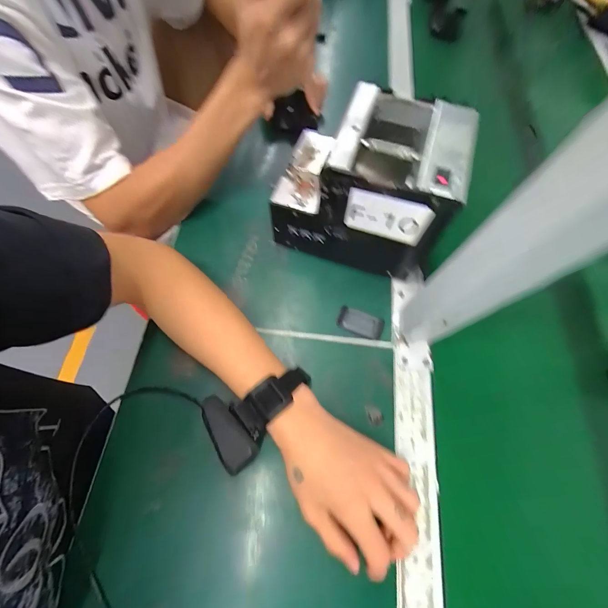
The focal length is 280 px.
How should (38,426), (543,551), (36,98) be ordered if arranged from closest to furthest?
(38,426) → (36,98) → (543,551)

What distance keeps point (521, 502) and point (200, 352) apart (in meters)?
0.469

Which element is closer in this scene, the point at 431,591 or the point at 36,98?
the point at 431,591

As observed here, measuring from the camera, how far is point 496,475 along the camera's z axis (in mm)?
407

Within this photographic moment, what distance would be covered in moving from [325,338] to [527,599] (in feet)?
1.249

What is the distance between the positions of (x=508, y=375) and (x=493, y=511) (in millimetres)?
190

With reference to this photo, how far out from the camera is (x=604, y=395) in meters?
0.373

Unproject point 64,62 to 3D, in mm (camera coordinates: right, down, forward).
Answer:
(-251, -252, 292)

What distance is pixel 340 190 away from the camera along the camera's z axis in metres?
0.259

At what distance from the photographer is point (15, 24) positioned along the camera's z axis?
257 millimetres

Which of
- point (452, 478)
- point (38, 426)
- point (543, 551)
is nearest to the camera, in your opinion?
point (38, 426)

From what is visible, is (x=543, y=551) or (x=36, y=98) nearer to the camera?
(x=36, y=98)

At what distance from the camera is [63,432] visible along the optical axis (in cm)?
27.7

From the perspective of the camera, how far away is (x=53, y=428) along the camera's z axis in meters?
0.267

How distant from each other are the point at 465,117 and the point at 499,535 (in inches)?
20.00

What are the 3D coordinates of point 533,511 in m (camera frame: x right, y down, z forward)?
(0.304, 0.275, 0.370)

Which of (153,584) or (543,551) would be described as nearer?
(153,584)

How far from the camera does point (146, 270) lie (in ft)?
0.915

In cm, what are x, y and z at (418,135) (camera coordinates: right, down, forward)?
(12.4, -18.3, 30.3)

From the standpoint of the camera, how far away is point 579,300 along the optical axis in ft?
1.256

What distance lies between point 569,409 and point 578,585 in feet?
0.638

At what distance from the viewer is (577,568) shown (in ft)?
1.058

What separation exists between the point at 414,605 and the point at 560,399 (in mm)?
331
